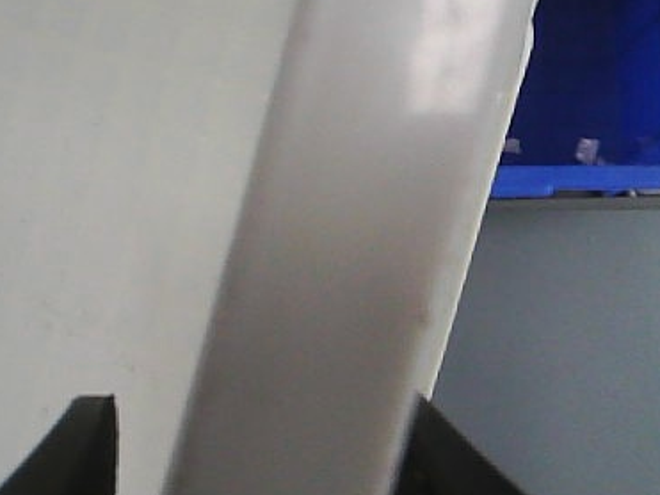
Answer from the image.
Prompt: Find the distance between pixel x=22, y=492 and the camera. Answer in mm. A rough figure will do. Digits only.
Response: 89

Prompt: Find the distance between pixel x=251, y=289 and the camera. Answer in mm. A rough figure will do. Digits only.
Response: 79

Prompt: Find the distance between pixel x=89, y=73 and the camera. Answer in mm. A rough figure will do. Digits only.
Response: 289

